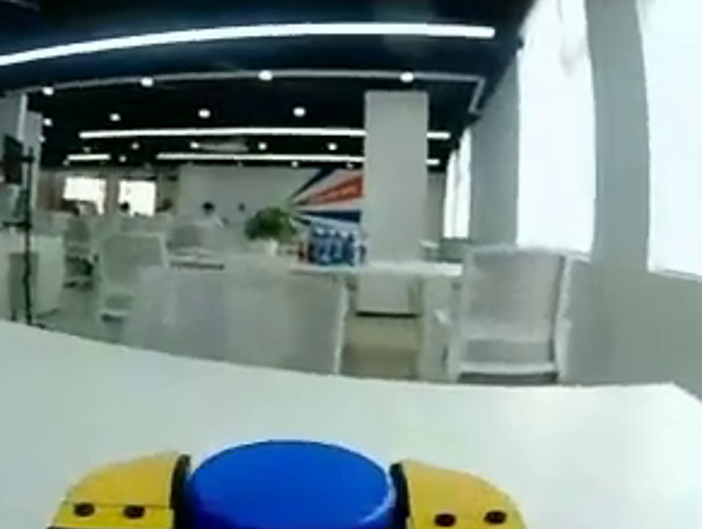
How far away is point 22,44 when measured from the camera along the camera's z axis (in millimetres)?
3395

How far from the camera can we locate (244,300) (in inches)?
39.46

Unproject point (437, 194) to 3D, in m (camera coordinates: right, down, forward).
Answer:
(0.898, -0.703, 5.162)

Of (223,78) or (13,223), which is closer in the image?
(13,223)

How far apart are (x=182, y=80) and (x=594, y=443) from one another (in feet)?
15.86

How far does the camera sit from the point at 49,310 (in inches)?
141.57

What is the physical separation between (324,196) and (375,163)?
56.0 cm

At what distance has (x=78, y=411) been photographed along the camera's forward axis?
1.891 feet

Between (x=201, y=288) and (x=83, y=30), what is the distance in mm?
3570

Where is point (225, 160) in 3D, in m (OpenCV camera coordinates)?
(-1.189, -0.984, 4.693)

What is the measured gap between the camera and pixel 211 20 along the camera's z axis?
345.1cm

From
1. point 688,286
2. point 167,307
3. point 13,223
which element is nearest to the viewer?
point 167,307

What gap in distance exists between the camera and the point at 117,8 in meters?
3.19

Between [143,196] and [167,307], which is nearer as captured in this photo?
[167,307]

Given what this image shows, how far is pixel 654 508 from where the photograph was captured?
0.40 meters

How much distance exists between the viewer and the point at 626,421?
2.104 feet

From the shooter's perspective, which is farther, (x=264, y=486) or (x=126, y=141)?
(x=126, y=141)

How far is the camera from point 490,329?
192.1 centimetres

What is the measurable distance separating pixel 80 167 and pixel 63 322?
1.90 m

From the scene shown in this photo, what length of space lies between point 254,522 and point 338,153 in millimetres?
4740

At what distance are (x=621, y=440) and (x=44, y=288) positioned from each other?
4082mm

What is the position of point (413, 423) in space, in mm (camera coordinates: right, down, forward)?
(87, 215, 664)

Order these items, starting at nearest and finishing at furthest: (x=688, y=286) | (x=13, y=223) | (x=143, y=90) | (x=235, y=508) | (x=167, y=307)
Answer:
(x=235, y=508) → (x=167, y=307) → (x=688, y=286) → (x=13, y=223) → (x=143, y=90)
